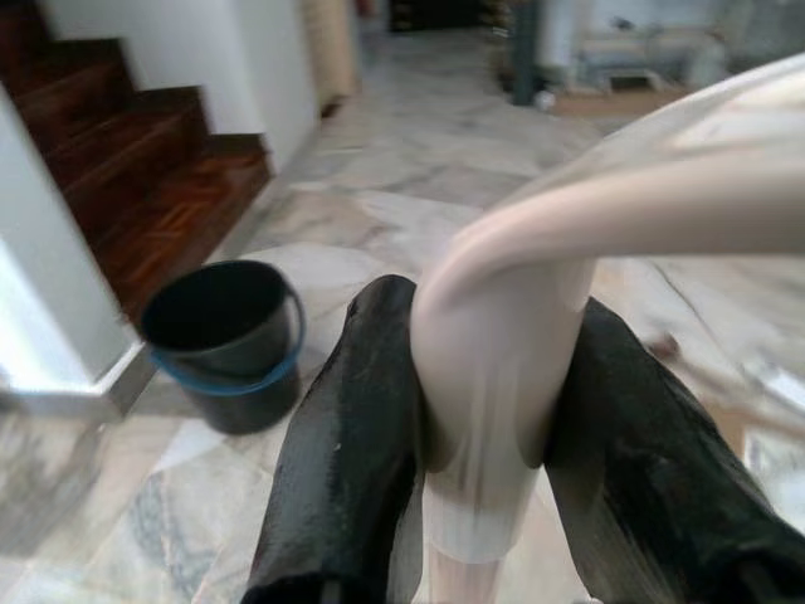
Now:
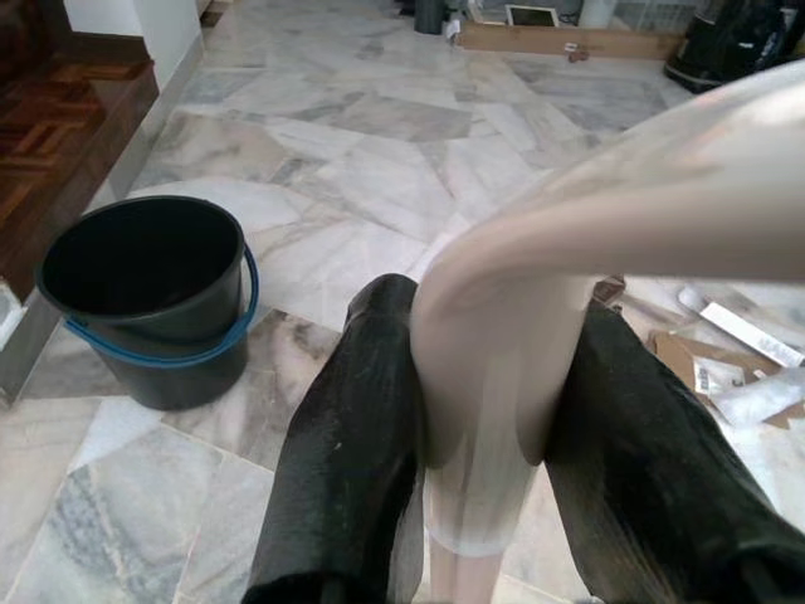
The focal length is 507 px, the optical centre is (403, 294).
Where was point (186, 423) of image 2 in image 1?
[241, 446]
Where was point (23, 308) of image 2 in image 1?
[141, 344]
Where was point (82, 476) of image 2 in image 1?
[158, 478]
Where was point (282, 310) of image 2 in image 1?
hidden
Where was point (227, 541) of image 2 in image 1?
[250, 547]
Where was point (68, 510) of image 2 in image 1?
[143, 503]
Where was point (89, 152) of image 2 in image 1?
[207, 226]
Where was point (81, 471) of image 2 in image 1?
[158, 474]
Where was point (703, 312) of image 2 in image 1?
[770, 384]
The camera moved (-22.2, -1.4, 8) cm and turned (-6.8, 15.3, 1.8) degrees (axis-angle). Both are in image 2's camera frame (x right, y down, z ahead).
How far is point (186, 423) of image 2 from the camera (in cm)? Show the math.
Same point in image 1: (241, 446)
Lens distortion: small
With the camera's turn undone = (241, 446) rotated by (6.8, -15.3, -1.8) degrees = (86, 405)
Disparity in x = 86 - 186 = -100 px
Pixels from centre = 86 - 403 = -317 px
Depth = (focal length * move right - pixels from centre * move ahead) / disparity = (507 * (-22.2) - (-317) * 8) / (-100) = (-11255.4 - (-2536)) / (-100) = -8719.4 / (-100) = 87.2 cm
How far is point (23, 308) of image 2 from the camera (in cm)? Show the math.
Same point in image 1: (141, 344)
Lens distortion: small
With the camera's turn undone = (141, 344) rotated by (6.8, -15.3, -1.8) degrees = (-60, 300)
Disparity in x = -60 - 23 = -83 px
Pixels from centre = -60 - 403 = -463 px
Depth = (focal length * move right - pixels from centre * move ahead) / disparity = (507 * (-22.2) - (-463) * 8) / (-83) = (-11255.4 - (-3704)) / (-83) = -7551.4 / (-83) = 91.0 cm
